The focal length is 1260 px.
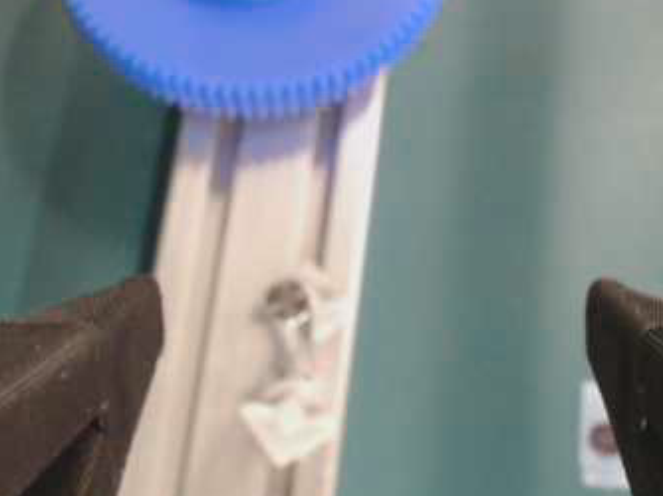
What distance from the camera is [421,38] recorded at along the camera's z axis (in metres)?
0.44

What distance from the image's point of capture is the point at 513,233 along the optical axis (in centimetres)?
40.8

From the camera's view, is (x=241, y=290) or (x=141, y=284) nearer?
(x=141, y=284)

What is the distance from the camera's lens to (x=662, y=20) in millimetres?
444

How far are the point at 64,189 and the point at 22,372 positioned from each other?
298mm

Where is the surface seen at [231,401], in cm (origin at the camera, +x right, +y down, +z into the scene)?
(-2.8, 4.4, 36.0)

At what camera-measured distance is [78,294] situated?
1.312 feet

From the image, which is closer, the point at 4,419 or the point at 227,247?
the point at 4,419

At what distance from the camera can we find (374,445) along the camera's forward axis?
15.06 inches

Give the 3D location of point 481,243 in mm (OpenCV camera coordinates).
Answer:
(48, -2, 406)

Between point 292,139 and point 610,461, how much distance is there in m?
0.14

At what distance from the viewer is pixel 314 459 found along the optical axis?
35.6cm

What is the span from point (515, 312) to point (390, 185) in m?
0.06

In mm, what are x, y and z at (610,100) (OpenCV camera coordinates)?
(96, -51, 429)

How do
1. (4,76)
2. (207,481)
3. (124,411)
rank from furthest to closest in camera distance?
(4,76), (207,481), (124,411)

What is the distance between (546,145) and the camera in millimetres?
421

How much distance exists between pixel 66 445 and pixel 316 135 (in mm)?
266

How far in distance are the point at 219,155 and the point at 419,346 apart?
0.280 feet

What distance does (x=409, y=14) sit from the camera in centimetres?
37.3

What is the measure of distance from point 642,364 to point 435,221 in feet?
0.89

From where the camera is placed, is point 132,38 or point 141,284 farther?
point 132,38

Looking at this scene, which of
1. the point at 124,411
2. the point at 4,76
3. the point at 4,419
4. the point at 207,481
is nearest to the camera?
the point at 4,419

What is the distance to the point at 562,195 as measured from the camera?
0.41 meters
